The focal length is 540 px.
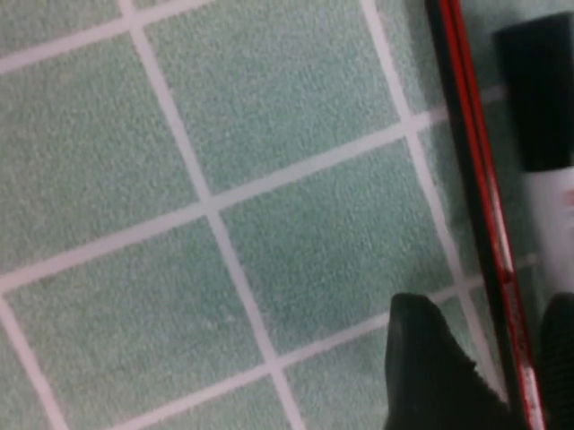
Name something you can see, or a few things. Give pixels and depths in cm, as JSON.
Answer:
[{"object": "pen", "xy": [481, 179], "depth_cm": 11.6}]

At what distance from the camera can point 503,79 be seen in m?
0.116

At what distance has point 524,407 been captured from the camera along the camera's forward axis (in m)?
0.122

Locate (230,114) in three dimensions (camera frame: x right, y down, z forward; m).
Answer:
(-0.010, -0.021, 0.107)

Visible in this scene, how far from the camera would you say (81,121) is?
0.105 meters

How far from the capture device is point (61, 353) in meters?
0.110

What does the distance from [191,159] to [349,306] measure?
0.147 feet

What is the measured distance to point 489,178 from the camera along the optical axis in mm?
116

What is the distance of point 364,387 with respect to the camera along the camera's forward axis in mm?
119

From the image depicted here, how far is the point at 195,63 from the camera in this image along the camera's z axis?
105 millimetres

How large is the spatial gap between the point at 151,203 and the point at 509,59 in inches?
3.10

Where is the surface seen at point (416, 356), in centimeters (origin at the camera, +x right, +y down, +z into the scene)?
(2.1, 2.1, 8.6)

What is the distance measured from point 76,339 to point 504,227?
0.302ft

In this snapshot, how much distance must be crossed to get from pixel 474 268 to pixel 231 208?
56 mm

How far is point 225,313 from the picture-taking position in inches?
4.39
